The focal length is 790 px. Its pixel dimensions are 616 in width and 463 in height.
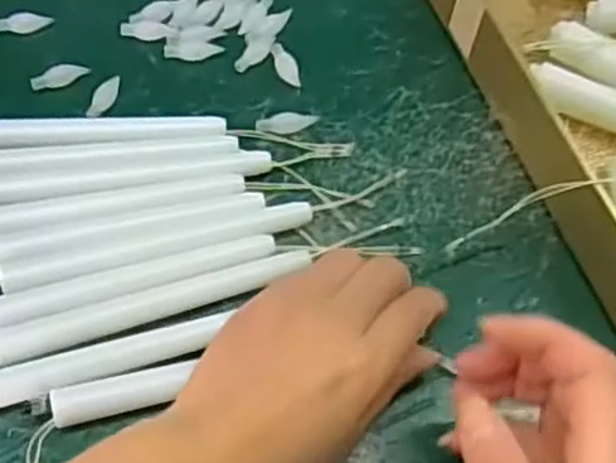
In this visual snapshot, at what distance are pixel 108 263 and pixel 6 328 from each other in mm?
57

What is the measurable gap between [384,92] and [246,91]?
0.241 ft

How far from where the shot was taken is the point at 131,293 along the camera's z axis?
36.5 centimetres

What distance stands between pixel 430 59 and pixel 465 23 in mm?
25

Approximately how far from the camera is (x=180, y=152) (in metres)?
0.40

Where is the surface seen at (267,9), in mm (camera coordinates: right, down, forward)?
(-24, -123, 457)

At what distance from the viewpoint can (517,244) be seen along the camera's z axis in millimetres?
396

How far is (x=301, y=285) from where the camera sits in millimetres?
318

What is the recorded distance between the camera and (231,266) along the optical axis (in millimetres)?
376

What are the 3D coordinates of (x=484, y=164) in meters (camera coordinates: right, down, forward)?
(0.087, -0.032, 0.419)

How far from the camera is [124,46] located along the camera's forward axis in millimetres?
439

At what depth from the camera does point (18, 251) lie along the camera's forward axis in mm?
361

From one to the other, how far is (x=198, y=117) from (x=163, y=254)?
0.265ft

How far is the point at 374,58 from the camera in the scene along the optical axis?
448mm

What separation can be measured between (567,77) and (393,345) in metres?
0.18

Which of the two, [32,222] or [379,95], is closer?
[32,222]

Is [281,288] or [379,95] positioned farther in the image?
[379,95]

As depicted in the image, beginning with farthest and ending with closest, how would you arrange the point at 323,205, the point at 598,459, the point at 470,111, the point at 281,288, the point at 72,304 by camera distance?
the point at 470,111 > the point at 323,205 > the point at 72,304 > the point at 281,288 > the point at 598,459

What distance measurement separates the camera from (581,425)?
0.27 m

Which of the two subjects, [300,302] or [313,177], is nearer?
[300,302]

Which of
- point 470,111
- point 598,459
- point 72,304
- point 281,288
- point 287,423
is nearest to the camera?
point 598,459

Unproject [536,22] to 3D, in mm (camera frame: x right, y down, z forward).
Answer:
(122, -112, 468)

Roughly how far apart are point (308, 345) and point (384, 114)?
0.562 ft
